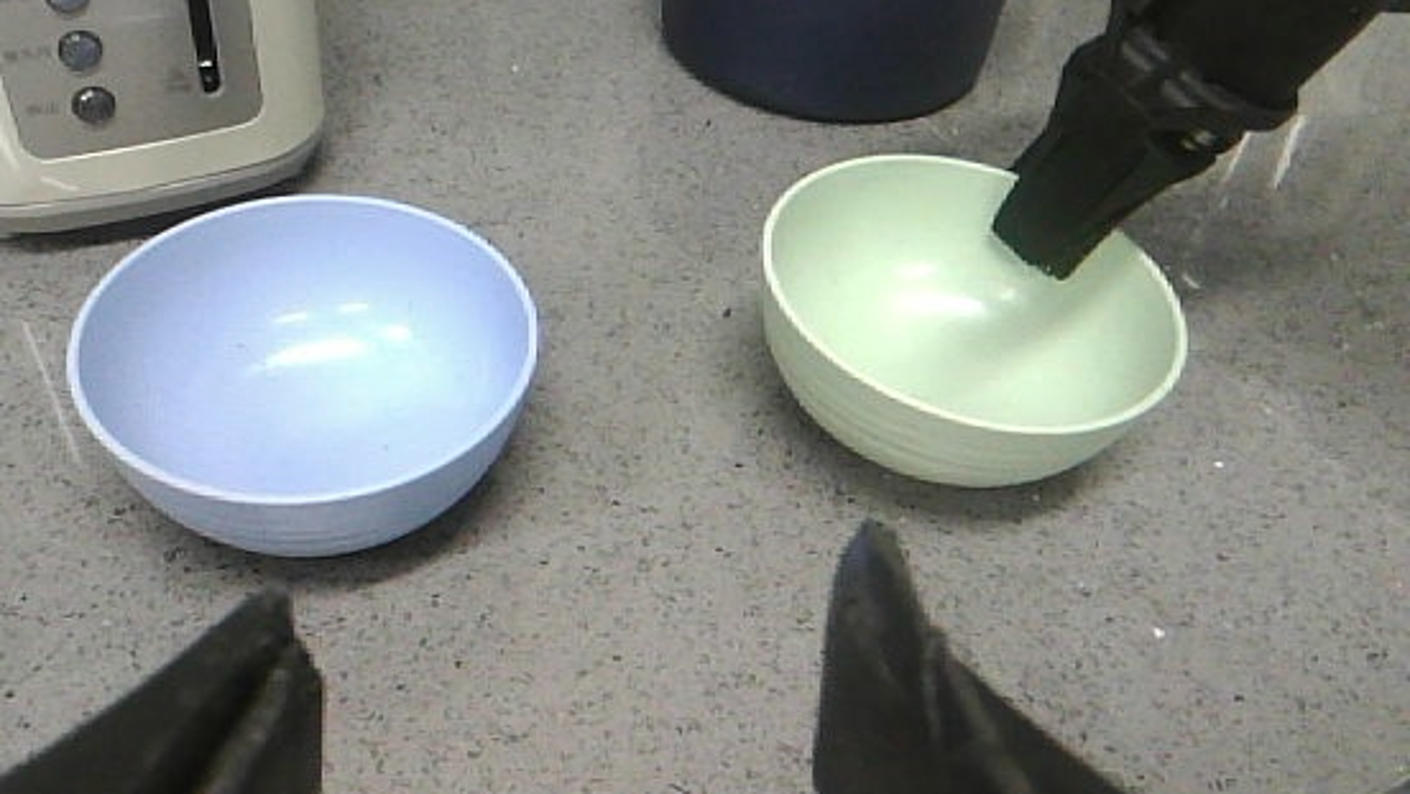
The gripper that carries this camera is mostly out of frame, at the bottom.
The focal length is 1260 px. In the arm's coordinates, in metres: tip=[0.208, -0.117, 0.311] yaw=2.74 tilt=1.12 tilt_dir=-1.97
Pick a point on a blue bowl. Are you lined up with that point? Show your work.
Blue bowl: pixel (300, 368)
Where the gripper would land if lowered vertically: below the image
Offset right in the image ≈ -0.092 m
Offset up in the image ≈ 0.244 m
Image right, in the arm's axes = (cos(yaw), sin(yaw)) = (cos(2.74), sin(2.74)) = (-0.920, 0.391)
Image up, in the arm's axes = (-sin(yaw), cos(yaw)) = (-0.391, -0.920)
Move = offset right * image right + offset up * image up = -0.092 * (-0.920, 0.391) + 0.244 * (-0.391, -0.920) = (-0.011, -0.260) m
Target = tip + move = (0.208, -0.117) + (-0.011, -0.260) = (0.197, -0.377) m
Length of the move = sqrt((-0.011)^2 + (-0.260)^2) = 0.260 m
Lined up (within 0.02 m)? 0.260 >= 0.02, so no
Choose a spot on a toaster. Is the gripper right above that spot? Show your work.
Toaster: pixel (95, 29)
Where the gripper would land if lowered vertically: below the image
Offset right in the image ≈ -0.160 m
Offset up in the image ≈ 0.321 m
Image right, in the arm's axes = (cos(yaw), sin(yaw)) = (cos(2.74), sin(2.74)) = (-0.920, 0.391)
Image up, in the arm's axes = (-sin(yaw), cos(yaw)) = (-0.391, -0.920)
Move = offset right * image right + offset up * image up = -0.160 * (-0.920, 0.391) + 0.321 * (-0.391, -0.920) = (0.022, -0.358) m
Target = tip + move = (0.208, -0.117) + (0.022, -0.358) = (0.230, -0.475) m
Length of the move = sqrt(0.022^2 + (-0.358)^2) = 0.359 m
Lined up (within 0.02 m)? 0.359 >= 0.02, so no
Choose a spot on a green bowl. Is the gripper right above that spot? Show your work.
Green bowl: pixel (964, 368)
Where the gripper would land if lowered vertically: below the image
Offset right in the image ≈ 0.138 m
Offset up in the image ≈ 0.267 m
Image right, in the arm's axes = (cos(yaw), sin(yaw)) = (cos(2.74), sin(2.74)) = (-0.920, 0.391)
Image up, in the arm's axes = (-sin(yaw), cos(yaw)) = (-0.391, -0.920)
Move = offset right * image right + offset up * image up = 0.138 * (-0.920, 0.391) + 0.267 * (-0.391, -0.920) = (-0.231, -0.192) m
Target = tip + move = (0.208, -0.117) + (-0.231, -0.192) = (-0.023, -0.309) m
Length of the move = sqrt((-0.231)^2 + (-0.192)^2) = 0.300 m
Lined up (within 0.02 m)? 0.300 >= 0.02, so no
